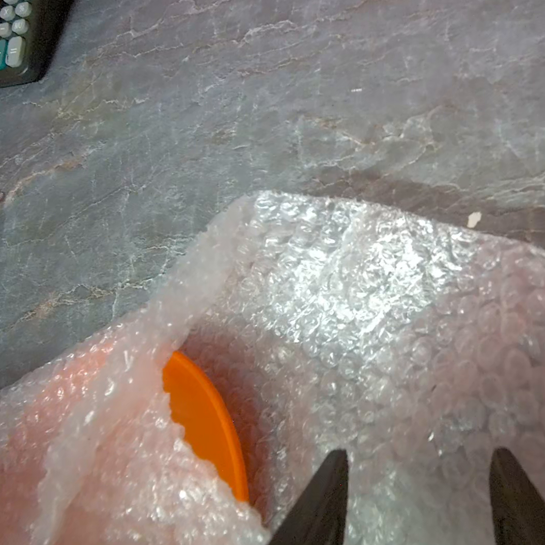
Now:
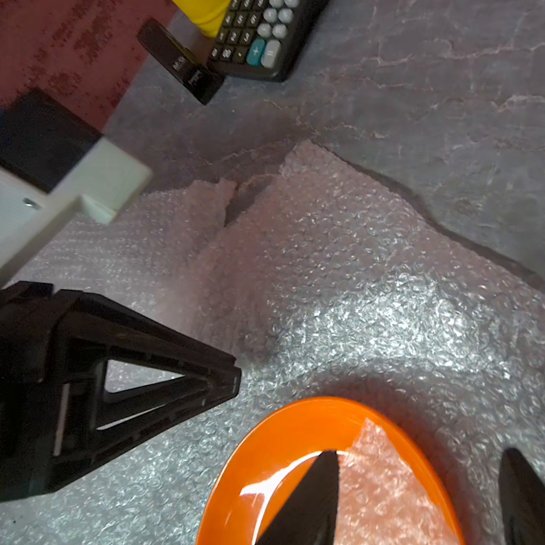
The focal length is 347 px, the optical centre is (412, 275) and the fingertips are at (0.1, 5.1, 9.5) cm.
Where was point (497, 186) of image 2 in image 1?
[245, 110]
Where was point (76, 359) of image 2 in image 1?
out of view
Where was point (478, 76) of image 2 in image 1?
[220, 22]
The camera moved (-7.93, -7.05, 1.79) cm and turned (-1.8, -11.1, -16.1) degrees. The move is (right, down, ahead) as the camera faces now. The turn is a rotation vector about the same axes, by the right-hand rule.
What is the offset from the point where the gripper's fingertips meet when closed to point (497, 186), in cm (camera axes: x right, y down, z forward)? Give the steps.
Match in image 1: (245, 110)
Lens distortion: small
Without the rotation = (245, 110) rotated by (1.8, 11.1, 16.1) degrees = (369, 77)
Parallax in x = 369 − 497 = -128 px
Pixels from centre = 369 − 412 = -43 px
Depth = (focal length × move right − pixels from centre × move ahead) ÷ parallax = (347 × (-7.93) − (-43) × 1.79) ÷ (-128) = (-2751.71 − (-76.97)) ÷ (-128) = -2674.74 ÷ (-128) = 20.9 cm
Right of the camera ≈ 5.1 cm
Down from the camera ≈ -5.0 cm
Offset = (right, down, depth) − fingertips = (5.1, -5.0, 20.9) − (0.1, 5.1, 9.5) = (5.0, -10.1, 11.4) cm
Would closing now pinch that exact spot? no
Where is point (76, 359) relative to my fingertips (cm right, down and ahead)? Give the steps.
Match in image 1: out of view, so can't triangulate
Depth by eye ≈ 14.1 cm
Right of the camera ≈ -13.7 cm
Down from the camera ≈ 3.2 cm
Offset = (right, down, depth) − fingertips = (-13.7, 3.2, 14.1) − (0.1, 5.1, 9.5) = (-13.8, -1.9, 4.6) cm
Would closing now pinch that exact spot? no
